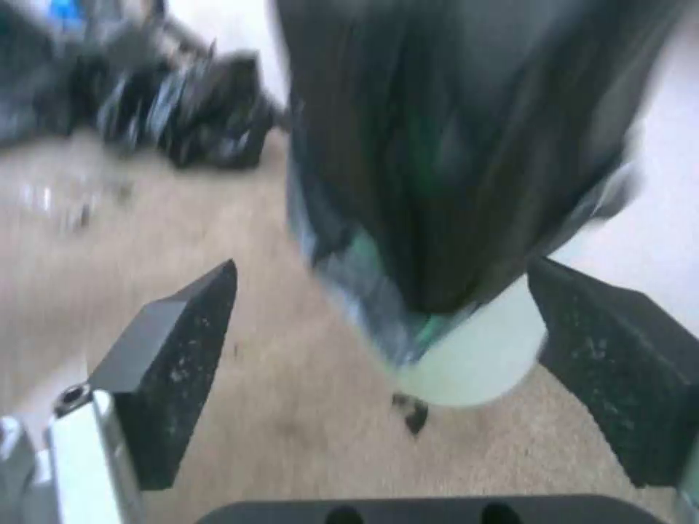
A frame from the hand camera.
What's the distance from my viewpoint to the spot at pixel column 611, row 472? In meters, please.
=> Maybe 0.462 m.
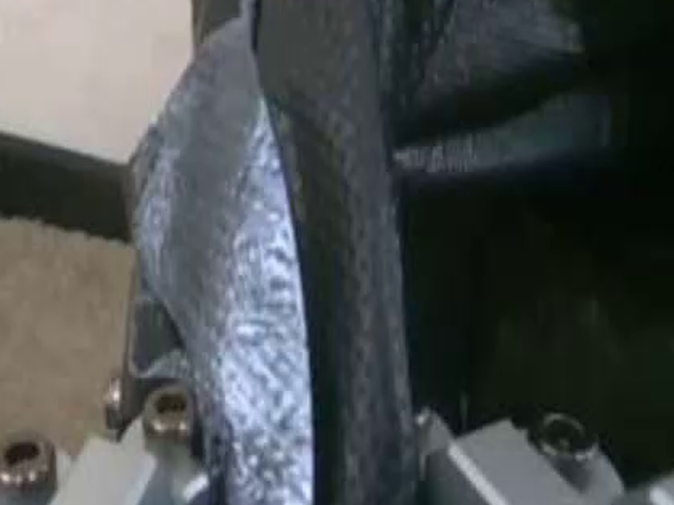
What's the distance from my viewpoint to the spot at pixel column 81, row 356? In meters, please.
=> Maybe 0.515 m.
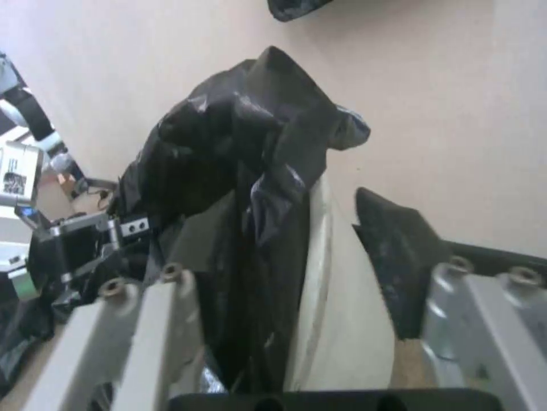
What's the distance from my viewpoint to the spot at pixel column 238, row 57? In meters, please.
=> Maybe 0.552 m.
